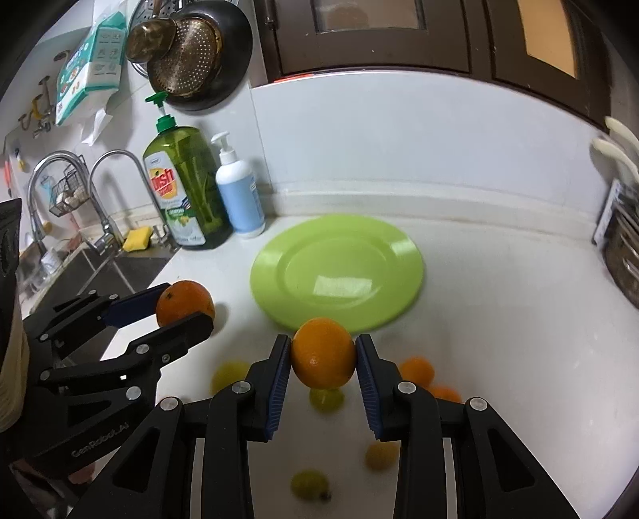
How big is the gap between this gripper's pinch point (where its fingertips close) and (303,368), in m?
0.026

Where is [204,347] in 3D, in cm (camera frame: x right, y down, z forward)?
(-14.1, 8.7, 25.9)

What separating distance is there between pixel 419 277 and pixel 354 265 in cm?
8.9

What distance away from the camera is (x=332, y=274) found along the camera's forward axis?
0.317 metres

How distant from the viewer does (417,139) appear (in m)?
0.321

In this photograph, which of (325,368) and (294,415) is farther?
(294,415)

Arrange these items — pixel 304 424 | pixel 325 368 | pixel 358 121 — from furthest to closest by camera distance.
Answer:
1. pixel 358 121
2. pixel 304 424
3. pixel 325 368

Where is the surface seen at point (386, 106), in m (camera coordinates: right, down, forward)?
(0.095, -0.251, 0.297)

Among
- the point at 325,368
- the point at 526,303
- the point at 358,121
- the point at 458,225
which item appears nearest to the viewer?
the point at 325,368

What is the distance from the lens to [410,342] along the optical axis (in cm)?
23.6

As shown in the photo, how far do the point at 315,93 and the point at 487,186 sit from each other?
32.4cm

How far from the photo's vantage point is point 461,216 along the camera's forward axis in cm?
37.6

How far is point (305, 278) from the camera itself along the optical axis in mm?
316

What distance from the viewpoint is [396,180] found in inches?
14.97

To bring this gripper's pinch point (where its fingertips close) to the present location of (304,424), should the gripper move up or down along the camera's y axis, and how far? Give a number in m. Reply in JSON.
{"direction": "down", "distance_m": 0.096}

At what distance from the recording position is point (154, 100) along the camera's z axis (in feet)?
0.803

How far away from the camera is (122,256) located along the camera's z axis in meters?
0.506

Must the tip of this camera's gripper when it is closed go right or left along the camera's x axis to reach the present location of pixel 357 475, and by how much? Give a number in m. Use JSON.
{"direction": "right", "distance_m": 0.027}

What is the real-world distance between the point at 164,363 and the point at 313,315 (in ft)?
0.589

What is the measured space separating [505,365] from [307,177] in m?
0.409

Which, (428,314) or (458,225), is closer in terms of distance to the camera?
(428,314)

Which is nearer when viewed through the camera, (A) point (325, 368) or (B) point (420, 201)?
(A) point (325, 368)

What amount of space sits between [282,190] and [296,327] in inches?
11.43

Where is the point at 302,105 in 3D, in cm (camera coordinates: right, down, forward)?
(-3.1, -26.6, 32.0)

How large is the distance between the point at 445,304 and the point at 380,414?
23.1 cm

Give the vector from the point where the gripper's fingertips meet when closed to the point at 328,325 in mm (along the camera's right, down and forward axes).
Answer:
(2, -12, -13)

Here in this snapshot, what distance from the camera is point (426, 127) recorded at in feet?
0.996
